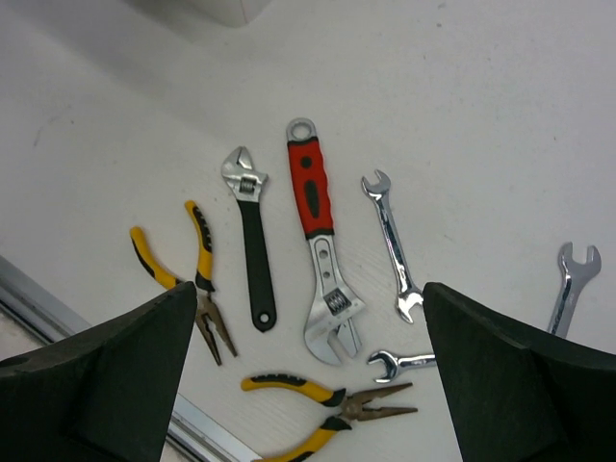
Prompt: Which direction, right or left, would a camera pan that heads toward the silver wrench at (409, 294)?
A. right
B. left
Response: A

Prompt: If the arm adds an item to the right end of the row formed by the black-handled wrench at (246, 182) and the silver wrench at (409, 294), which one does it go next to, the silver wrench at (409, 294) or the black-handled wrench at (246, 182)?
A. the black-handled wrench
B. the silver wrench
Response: B

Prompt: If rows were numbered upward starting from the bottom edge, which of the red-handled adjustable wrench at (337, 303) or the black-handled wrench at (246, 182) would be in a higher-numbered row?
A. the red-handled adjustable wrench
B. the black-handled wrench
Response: B

